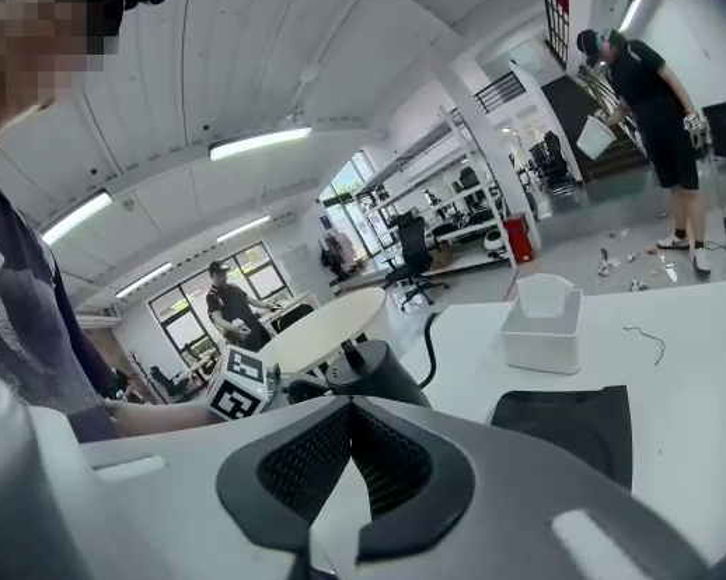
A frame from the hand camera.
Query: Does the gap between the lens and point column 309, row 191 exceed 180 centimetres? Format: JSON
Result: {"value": true}
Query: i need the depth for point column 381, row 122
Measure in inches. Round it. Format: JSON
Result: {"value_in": 112}
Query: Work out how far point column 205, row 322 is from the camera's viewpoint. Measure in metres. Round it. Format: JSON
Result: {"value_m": 4.27}
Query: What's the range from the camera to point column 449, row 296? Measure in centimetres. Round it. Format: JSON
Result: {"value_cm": 249}
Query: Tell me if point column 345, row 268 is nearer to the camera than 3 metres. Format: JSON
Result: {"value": false}
